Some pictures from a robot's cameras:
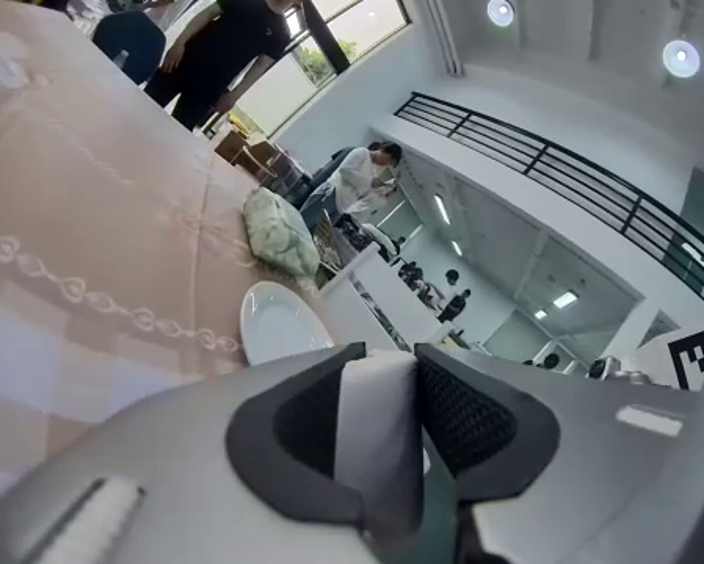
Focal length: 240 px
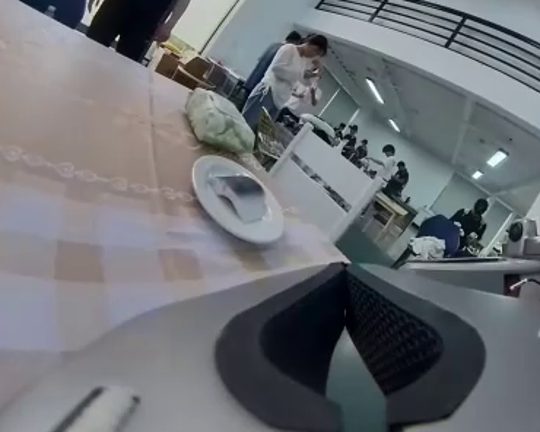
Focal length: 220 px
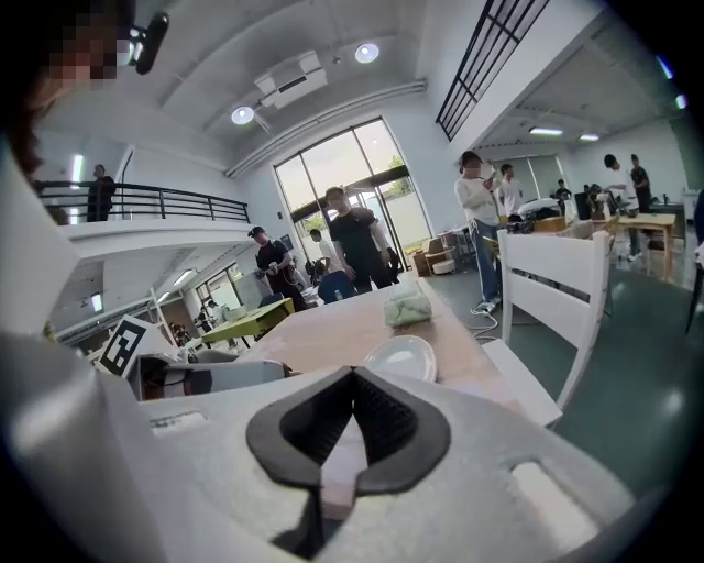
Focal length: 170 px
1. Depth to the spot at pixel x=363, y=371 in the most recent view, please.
I'd estimate 94 millimeters.
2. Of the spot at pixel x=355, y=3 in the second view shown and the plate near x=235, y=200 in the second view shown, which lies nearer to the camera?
The plate near x=235, y=200 in the second view shown is closer to the camera.
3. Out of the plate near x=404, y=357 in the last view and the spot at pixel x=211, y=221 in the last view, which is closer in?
The plate near x=404, y=357 in the last view is closer to the camera.
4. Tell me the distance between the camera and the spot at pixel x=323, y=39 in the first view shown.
About 2710 millimeters from the camera.
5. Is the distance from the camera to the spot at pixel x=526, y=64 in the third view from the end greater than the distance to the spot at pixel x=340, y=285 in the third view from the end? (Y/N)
Y
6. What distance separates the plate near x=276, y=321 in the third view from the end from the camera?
Maybe 265 millimeters.
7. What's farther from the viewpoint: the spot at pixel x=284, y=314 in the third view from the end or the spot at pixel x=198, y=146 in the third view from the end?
The spot at pixel x=198, y=146 in the third view from the end is the farther one.
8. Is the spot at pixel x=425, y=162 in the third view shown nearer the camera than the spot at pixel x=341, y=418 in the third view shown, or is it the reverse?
Looks like the spot at pixel x=341, y=418 in the third view shown.
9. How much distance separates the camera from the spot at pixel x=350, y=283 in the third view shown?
Roughly 1804 millimeters.
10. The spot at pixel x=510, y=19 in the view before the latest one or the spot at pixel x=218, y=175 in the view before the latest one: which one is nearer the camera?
It looks like the spot at pixel x=218, y=175 in the view before the latest one is nearer.
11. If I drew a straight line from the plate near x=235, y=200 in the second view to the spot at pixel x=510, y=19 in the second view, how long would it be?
roughly 4213 millimeters
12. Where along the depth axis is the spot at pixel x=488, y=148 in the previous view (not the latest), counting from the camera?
Its depth is about 2569 millimeters.
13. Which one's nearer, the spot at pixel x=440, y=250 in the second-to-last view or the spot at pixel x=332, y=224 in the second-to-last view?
Pretty sure it's the spot at pixel x=332, y=224 in the second-to-last view.
